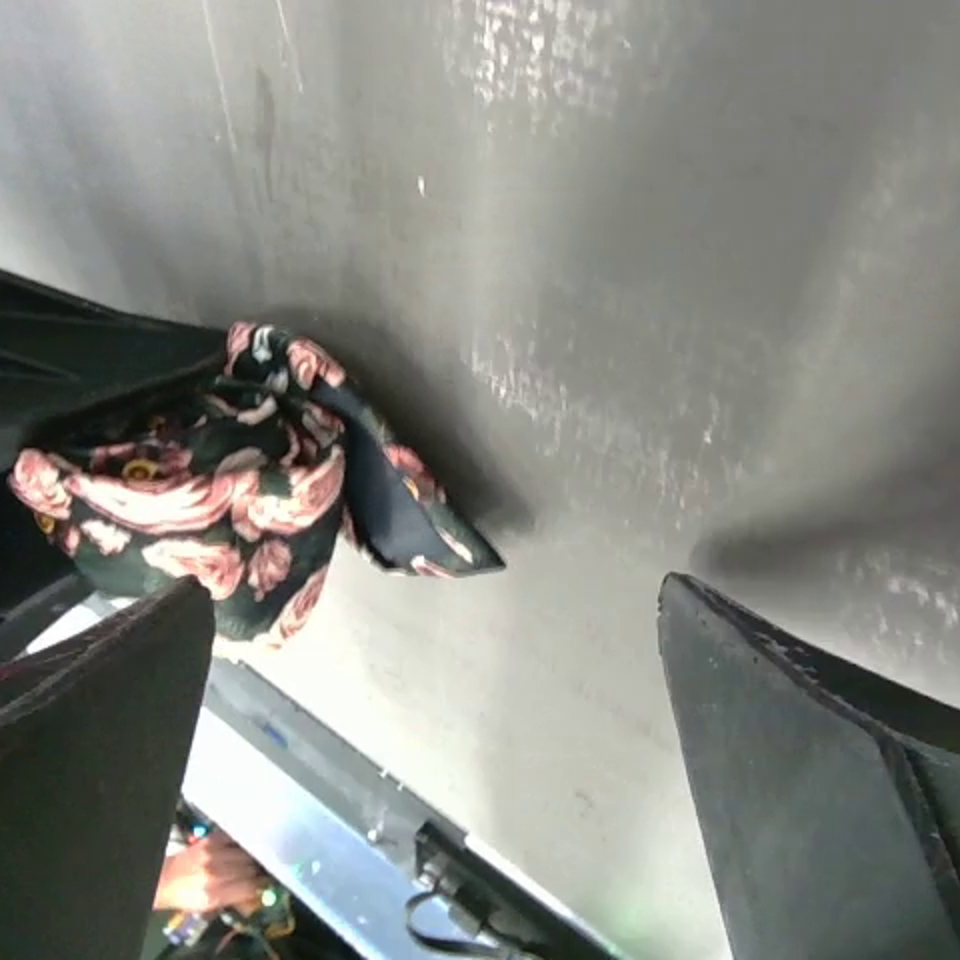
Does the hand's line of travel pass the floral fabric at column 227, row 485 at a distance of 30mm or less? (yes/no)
No.
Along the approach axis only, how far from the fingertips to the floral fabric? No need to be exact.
29mm or so.
